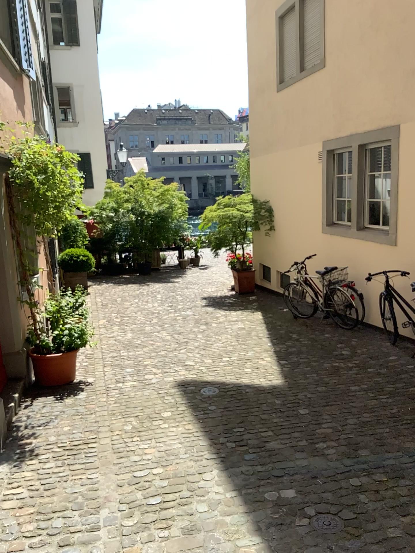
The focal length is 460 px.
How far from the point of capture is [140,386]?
15.4 feet

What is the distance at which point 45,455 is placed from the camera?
11.4 ft

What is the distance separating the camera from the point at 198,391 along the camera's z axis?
15.0ft

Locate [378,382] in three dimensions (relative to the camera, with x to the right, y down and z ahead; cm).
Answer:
(171, 108, 464)

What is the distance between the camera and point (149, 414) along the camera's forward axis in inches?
160

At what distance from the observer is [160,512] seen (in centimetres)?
278

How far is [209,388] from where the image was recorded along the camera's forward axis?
4621mm

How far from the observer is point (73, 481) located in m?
3.13

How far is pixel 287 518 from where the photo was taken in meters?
2.67

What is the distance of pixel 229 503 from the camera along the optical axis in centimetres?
283

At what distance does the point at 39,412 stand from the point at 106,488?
146 cm

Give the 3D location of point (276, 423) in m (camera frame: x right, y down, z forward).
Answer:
(0.57, 1.24, 3.87)

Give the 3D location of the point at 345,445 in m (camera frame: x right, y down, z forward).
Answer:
(1.03, 1.28, 3.48)

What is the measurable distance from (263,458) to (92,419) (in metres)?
1.57
